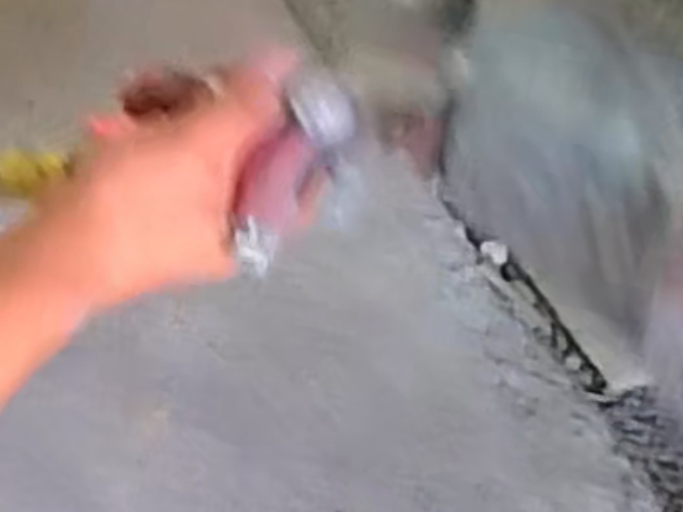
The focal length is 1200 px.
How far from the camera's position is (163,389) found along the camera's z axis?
0.576m

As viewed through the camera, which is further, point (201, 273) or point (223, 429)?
point (223, 429)

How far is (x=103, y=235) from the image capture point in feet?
1.439

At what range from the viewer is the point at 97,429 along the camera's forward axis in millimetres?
563

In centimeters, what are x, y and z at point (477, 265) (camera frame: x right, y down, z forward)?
(7.0, 0.5, 63.1)

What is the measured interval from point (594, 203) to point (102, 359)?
0.967 feet

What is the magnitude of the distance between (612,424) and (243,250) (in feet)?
0.805

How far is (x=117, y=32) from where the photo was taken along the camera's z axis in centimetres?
68.6

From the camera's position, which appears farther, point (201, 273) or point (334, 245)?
point (334, 245)

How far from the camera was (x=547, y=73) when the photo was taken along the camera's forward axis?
0.394 meters

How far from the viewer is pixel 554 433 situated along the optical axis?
57.7 cm

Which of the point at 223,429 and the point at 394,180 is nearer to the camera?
the point at 223,429

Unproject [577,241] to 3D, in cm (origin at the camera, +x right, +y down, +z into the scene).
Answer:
(7.2, -0.4, 37.6)

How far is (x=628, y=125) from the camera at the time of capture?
0.367 m

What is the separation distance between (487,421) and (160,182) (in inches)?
8.43

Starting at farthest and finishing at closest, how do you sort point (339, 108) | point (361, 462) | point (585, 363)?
point (585, 363), point (361, 462), point (339, 108)

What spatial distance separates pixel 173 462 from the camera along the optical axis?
0.557 m

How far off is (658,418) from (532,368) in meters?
0.071

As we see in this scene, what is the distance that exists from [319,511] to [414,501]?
43 millimetres

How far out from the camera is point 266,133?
458mm

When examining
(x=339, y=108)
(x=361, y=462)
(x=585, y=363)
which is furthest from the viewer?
(x=585, y=363)

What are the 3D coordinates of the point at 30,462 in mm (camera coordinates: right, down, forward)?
(-146, 97, 552)

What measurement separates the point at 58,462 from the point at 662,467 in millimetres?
292
